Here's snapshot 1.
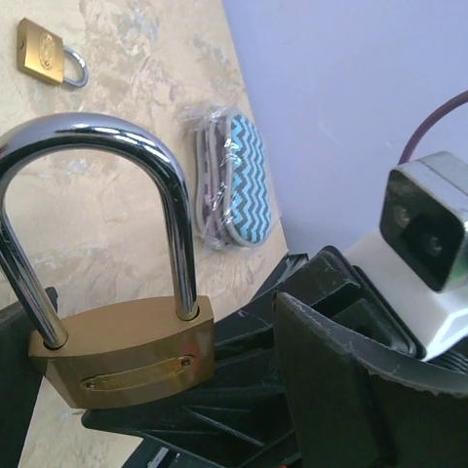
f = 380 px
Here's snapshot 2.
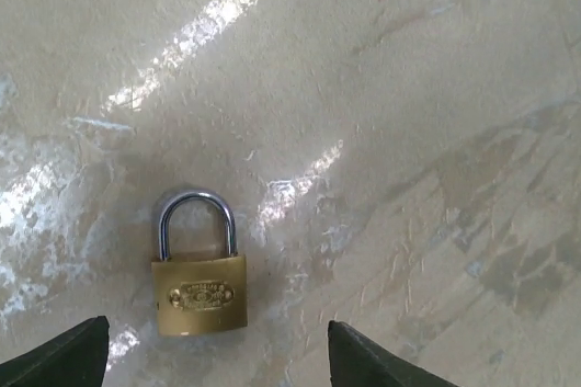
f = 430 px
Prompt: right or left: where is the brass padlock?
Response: left

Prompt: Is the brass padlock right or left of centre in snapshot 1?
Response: left

